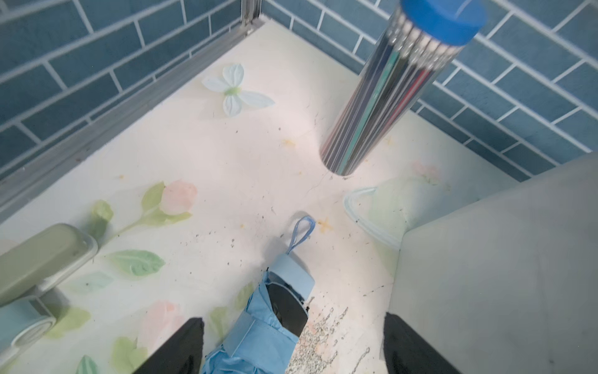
> In the gripper's camera frame: up or down to point at the blue lid? Format: JSON
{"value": "up"}
> Lateral shift needed to align the end effector with the blue lid? In inches, please. Round it. Format: JSON Count right as positive.
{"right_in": 5}
> The blue lid: still ahead of the fingertips after they advance 12 inches in the direction they face? Format: JSON
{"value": false}
